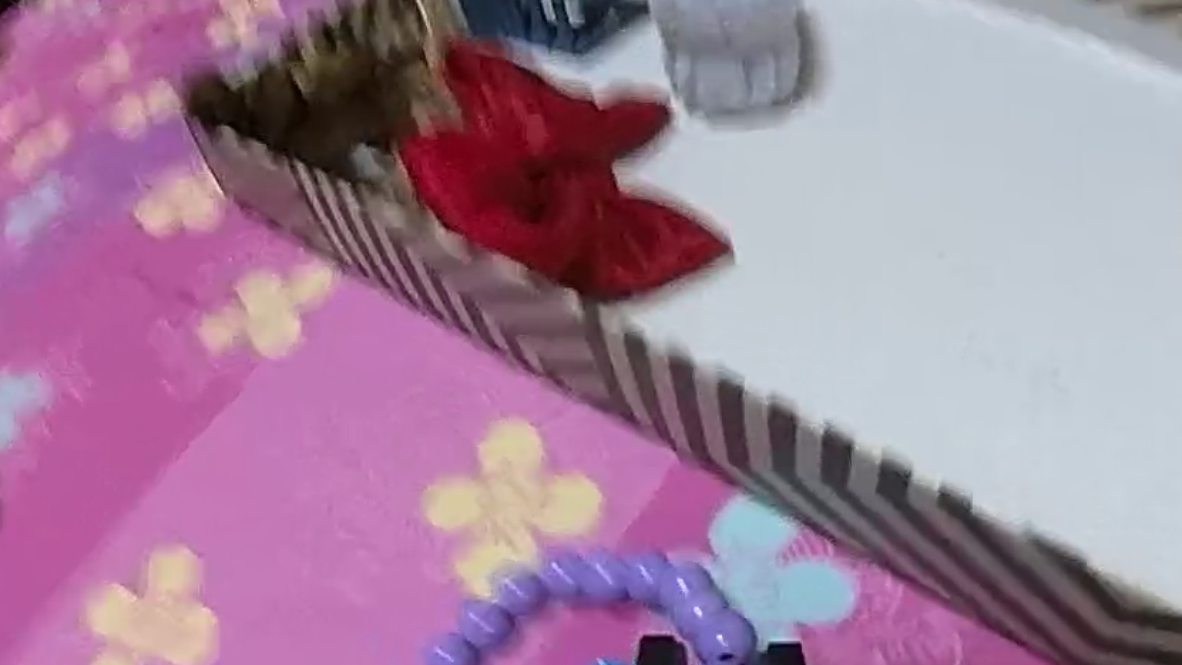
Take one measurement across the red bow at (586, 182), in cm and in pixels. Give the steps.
True size ≈ 7.1 cm
Edges: (462, 122), (728, 250)
Size in the image = √((728 - 462)² + (250 - 122)²) = 295 px
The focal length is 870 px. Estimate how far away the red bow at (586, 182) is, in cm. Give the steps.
Depth = focal length · true size / size in the image = 870 · 7.1 / 295 = 20.9 cm
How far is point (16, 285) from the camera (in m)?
0.255
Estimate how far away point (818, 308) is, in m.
0.202
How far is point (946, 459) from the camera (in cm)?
17.5
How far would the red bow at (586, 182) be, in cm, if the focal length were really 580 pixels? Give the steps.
Depth = focal length · true size / size in the image = 580 · 7.1 / 295 = 14.0 cm
